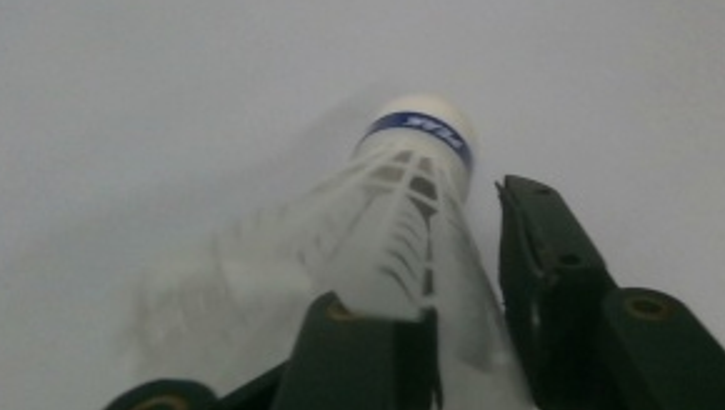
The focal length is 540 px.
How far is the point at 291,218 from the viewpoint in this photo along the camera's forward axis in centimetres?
10.5

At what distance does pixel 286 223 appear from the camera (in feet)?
0.33

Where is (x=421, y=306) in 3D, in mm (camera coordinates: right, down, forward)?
(9, 14, 77)

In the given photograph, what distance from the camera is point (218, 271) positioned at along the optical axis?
0.09 m

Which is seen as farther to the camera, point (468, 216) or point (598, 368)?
point (468, 216)

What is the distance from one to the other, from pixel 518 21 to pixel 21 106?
137mm

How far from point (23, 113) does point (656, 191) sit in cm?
16.5

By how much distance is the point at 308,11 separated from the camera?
0.15 m

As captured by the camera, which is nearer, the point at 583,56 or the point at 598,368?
the point at 598,368

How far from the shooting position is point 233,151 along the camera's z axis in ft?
0.42

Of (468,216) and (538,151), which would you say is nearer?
(468,216)

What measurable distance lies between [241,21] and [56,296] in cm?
7.8

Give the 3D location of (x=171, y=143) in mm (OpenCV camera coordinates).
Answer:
(-43, -14, 127)

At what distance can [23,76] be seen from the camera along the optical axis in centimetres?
12.5

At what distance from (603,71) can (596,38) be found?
0.01 metres

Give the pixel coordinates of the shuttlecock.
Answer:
(406, 221)

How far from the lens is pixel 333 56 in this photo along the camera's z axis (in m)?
0.15

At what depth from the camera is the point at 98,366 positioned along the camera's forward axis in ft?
0.35
